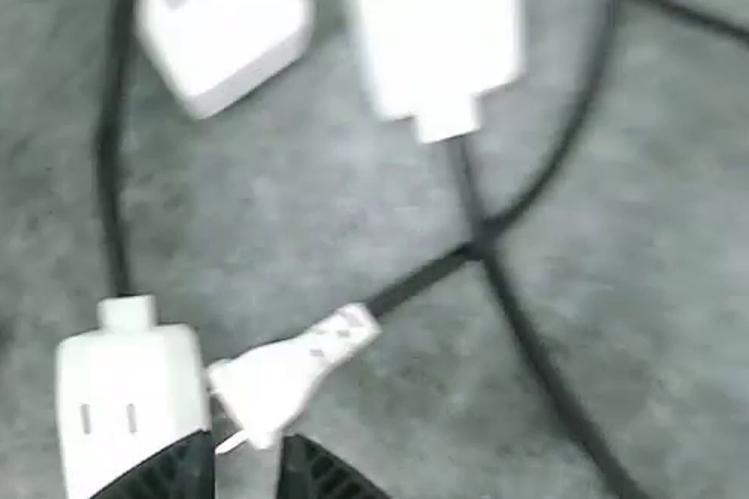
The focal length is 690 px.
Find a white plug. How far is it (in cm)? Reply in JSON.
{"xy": [133, 399], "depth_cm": 15.0}
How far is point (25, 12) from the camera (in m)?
0.158
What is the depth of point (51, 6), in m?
0.158
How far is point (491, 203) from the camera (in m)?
0.170
